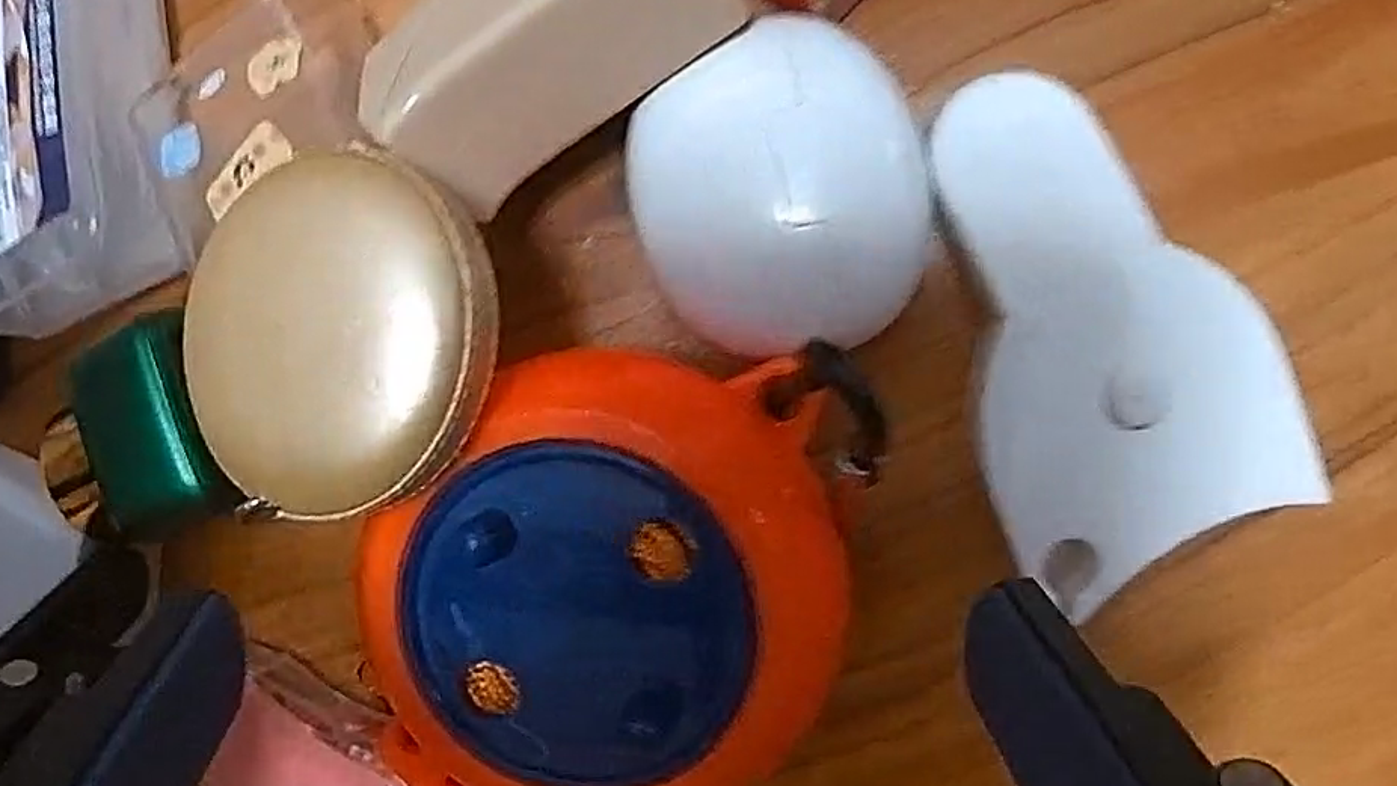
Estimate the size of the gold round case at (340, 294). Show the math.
Physical size: about 5.1 cm
Opposite edges: (340, 151), (340, 516)
Size in the image = 516 - 151 = 365 px
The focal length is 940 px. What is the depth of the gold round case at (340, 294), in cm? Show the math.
Depth = focal length * physical size / size in the image = 940 * 5.1 / 365 = 13.1 cm
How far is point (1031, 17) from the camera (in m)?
0.141
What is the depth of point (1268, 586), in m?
0.129
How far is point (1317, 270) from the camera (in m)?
0.128
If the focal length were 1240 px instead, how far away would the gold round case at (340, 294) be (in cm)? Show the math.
Depth = focal length * physical size / size in the image = 1240 * 5.1 / 365 = 17.3 cm
